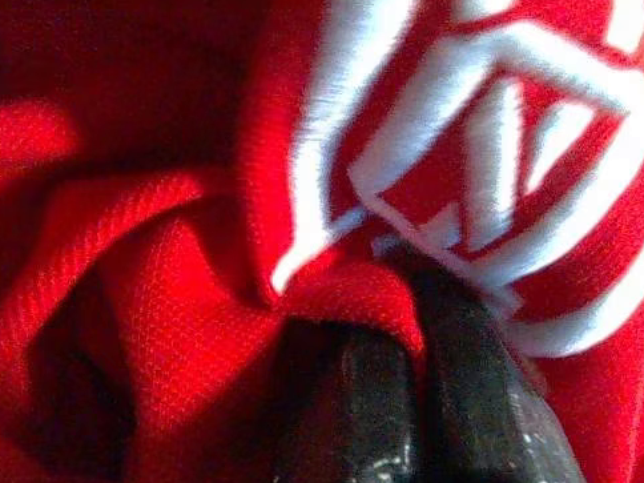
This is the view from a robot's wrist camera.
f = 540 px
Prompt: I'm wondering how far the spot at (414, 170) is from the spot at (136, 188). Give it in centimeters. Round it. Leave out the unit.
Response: 4

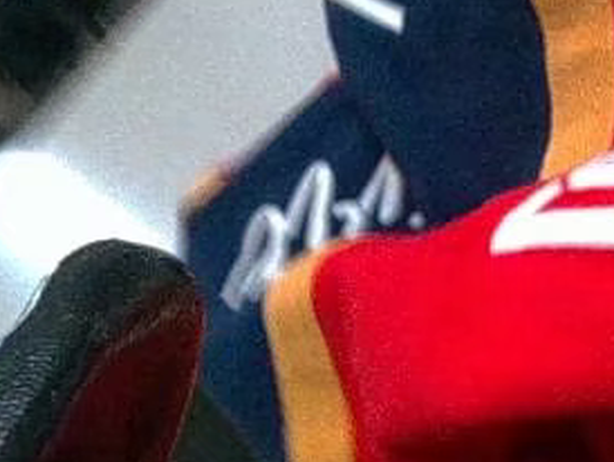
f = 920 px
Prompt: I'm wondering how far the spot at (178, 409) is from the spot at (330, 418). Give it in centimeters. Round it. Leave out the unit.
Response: 5

